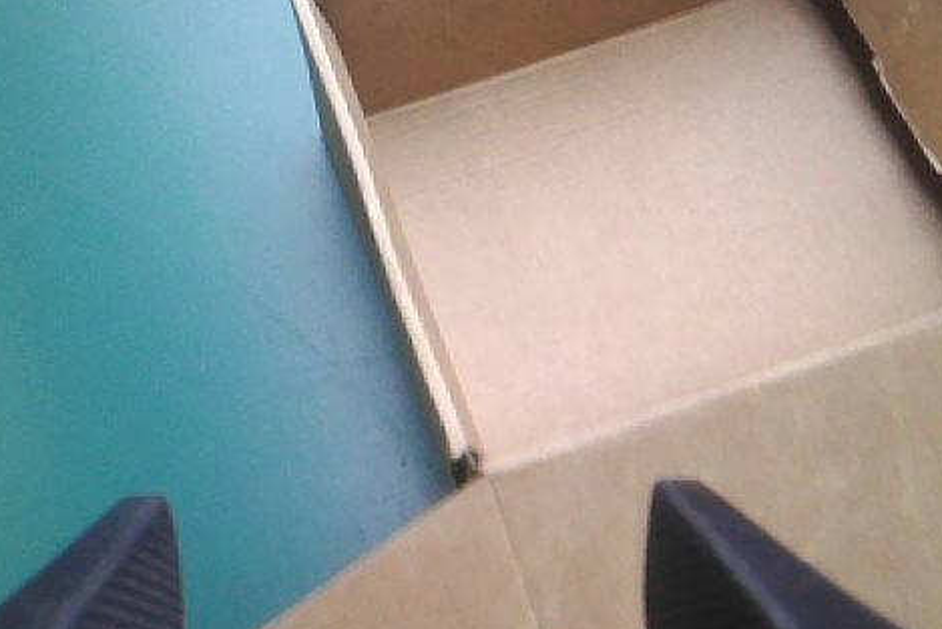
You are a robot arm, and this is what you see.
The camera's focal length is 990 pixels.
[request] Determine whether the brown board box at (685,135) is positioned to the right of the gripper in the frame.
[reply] Yes
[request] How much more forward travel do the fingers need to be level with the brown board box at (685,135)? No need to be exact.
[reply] ~32 centimetres
